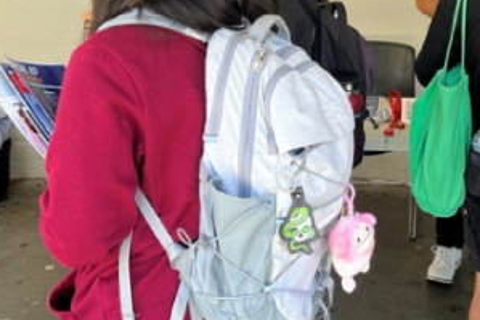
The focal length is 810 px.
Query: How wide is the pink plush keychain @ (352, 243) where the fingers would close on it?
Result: 6.0cm
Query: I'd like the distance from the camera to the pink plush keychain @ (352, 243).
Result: 111.9cm
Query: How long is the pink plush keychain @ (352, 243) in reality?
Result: 14.7cm
